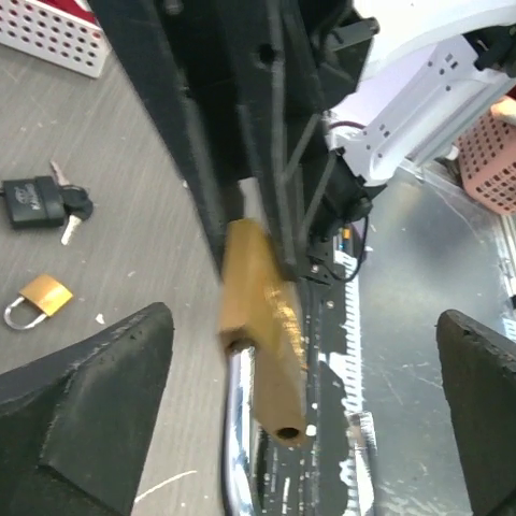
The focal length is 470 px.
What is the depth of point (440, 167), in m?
1.04
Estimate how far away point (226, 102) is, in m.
0.19
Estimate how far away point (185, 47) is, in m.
0.18
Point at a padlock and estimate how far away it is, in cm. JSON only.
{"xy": [45, 292], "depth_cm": 44.4}
